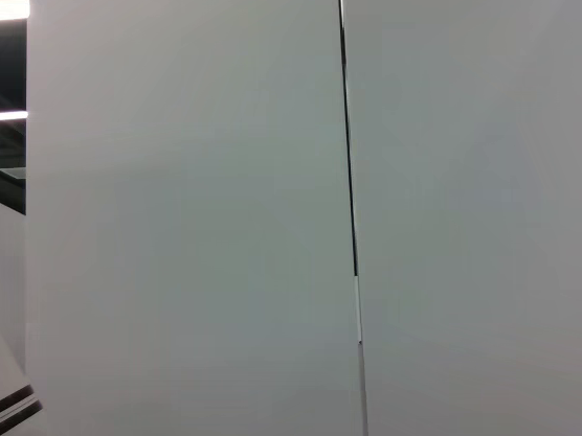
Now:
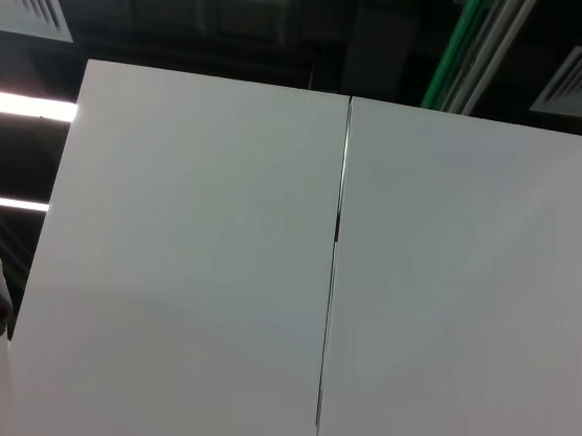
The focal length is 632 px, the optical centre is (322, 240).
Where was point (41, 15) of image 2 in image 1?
out of view
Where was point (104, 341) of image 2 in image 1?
[118, 223]
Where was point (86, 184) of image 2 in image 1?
[58, 60]
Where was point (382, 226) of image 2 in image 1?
[394, 37]
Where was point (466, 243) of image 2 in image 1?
[496, 36]
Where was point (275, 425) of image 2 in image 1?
[313, 276]
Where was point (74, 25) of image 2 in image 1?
out of view
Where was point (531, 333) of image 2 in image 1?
out of view
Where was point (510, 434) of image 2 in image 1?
[571, 241]
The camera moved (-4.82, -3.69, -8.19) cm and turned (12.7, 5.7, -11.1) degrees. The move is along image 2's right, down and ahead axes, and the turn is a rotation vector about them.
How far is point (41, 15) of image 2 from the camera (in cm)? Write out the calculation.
In image 1: out of view, so can't triangulate
Estimated depth ~ 324.9 cm
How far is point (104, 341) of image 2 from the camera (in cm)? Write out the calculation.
In image 1: (118, 223)
Lens distortion: small
With the camera's turn undone = (118, 223) rotated by (-12.7, -5.7, 11.1) degrees = (37, 318)
Disparity in x = 37 - 104 = -67 px
Pixels from centre = 37 - 322 = -285 px
Depth = (focal length * move right - pixels from centre * move ahead) / disparity = (632 * (-4.82) - (-285) * (-8.19)) / (-67) = (-3046.24 - 2334.15) / (-67) = -5380.39 / (-67) = 80.3 cm
